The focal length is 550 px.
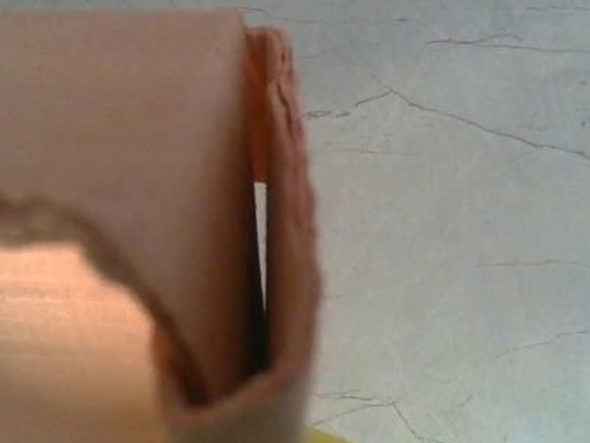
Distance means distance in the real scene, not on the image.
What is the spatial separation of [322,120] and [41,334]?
8.9cm

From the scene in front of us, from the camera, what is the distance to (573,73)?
0.506 feet

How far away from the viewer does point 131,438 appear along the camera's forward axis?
0.087m

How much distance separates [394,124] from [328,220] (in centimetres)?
3.0

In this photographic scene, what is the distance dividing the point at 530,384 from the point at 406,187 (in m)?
0.074

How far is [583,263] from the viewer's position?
0.165 metres

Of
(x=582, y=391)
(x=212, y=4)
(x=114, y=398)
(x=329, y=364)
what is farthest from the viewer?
(x=582, y=391)

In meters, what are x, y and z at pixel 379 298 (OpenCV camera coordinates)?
(0.023, 0.021, 0.152)

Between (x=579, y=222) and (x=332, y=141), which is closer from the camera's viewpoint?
(x=332, y=141)

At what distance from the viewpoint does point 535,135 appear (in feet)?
0.507

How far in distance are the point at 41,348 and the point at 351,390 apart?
10.1cm

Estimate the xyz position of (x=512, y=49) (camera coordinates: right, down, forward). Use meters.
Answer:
(0.056, -0.044, 0.149)

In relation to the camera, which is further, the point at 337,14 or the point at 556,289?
the point at 556,289

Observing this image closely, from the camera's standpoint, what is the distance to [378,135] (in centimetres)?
14.4

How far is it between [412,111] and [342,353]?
2.64 inches

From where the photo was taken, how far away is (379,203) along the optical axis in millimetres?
148

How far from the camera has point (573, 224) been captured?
0.162 metres

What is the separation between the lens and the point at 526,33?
0.149m

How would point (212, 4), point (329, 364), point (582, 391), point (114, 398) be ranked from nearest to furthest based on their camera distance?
point (114, 398), point (212, 4), point (329, 364), point (582, 391)

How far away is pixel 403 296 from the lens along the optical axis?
0.505 ft

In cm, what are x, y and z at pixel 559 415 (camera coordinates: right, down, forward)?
(8.1, 6.0, 17.3)
